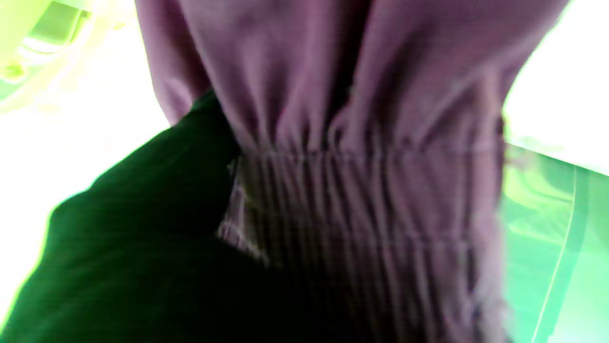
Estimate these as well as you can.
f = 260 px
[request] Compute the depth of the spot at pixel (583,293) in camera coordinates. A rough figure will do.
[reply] Maybe 39 cm.
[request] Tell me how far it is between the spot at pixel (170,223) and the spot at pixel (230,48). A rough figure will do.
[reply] Straight line: 6 cm.
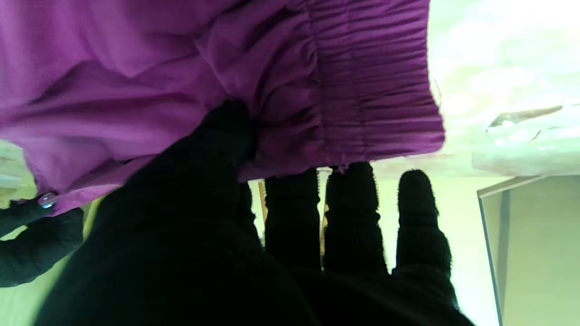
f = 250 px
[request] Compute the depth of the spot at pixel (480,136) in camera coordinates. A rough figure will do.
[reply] Maybe 22 cm.
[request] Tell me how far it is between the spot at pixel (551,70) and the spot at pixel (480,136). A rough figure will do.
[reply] Straight line: 10 cm.
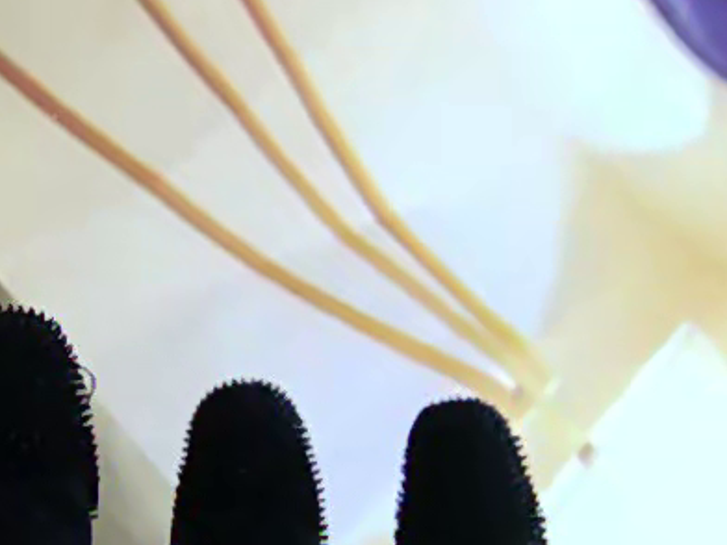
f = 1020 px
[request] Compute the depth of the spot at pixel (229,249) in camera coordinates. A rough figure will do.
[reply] Maybe 56 cm.
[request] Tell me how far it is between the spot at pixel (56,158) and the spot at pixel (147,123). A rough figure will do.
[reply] Straight line: 5 cm.
